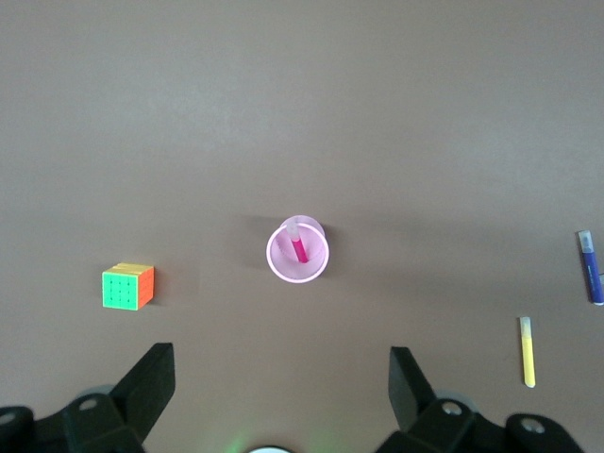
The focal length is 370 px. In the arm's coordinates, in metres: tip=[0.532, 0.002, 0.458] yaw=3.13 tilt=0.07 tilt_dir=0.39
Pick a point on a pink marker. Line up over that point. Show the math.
Pink marker: pixel (293, 226)
Going straight down, the gripper lands at: (316, 236)
Gap right in the picture ≈ -0.030 m
Gap up in the picture ≈ 0.026 m
Picture right, in the arm's axes = (cos(yaw), sin(yaw)) = (cos(3.13), sin(3.13)) = (-1.000, 0.012)
Picture up, in the arm's axes = (-sin(yaw), cos(yaw)) = (-0.012, -1.000)
Move = gap right × picture right + gap up × picture up = -0.030 × (-1.000, 0.012) + 0.026 × (-0.012, -1.000) = (0.030, -0.026) m
Target = tip + move = (0.532, 0.002) + (0.030, -0.026) = (0.562, -0.024) m
Distance to move = √(0.030² + (-0.026)²) = 0.040 m
Lined up already (within 0.02 m)? 0.040 ≥ 0.02, so no
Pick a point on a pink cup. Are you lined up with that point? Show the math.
Pink cup: pixel (281, 259)
Going straight down, the gripper lands at: (316, 236)
Gap right in the picture ≈ -0.057 m
Gap up in the picture ≈ -0.033 m
Picture right, in the arm's axes = (cos(yaw), sin(yaw)) = (cos(3.13), sin(3.13)) = (-1.000, 0.012)
Picture up, in the arm's axes = (-sin(yaw), cos(yaw)) = (-0.012, -1.000)
Move = gap right × picture right + gap up × picture up = -0.057 × (-1.000, 0.012) + (-0.033) × (-0.012, -1.000) = (0.057, 0.032) m
Target = tip + move = (0.532, 0.002) + (0.057, 0.032) = (0.589, 0.034) m
Distance to move = √(0.057² + 0.032²) = 0.065 m
Lined up (within 0.02 m)? 0.065 ≥ 0.02, so no
